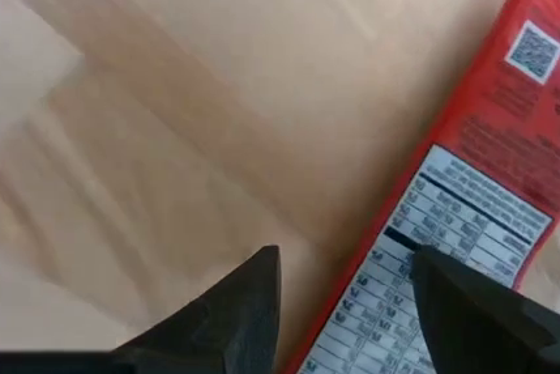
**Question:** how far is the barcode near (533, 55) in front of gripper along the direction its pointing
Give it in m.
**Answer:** About 0.013m.

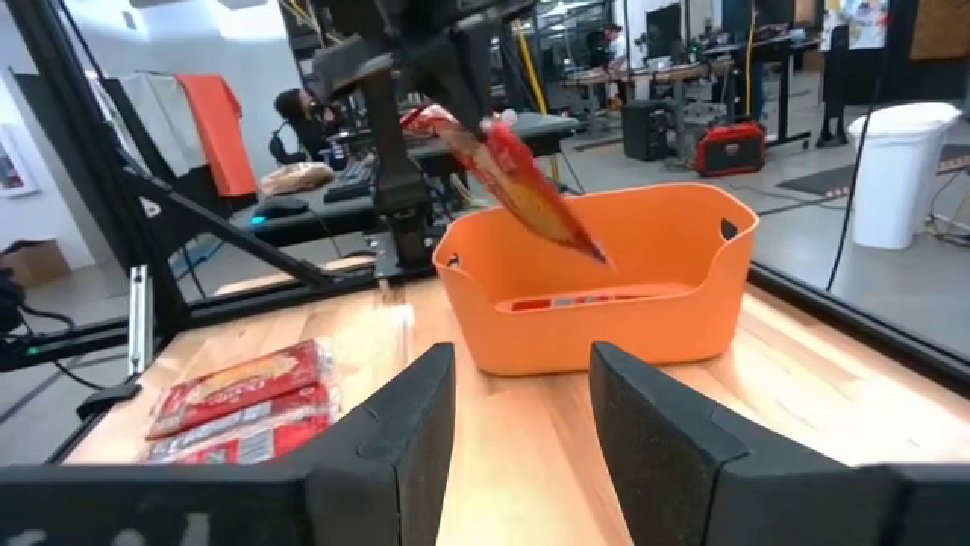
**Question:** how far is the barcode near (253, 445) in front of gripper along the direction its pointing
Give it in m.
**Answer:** About 0.234m.

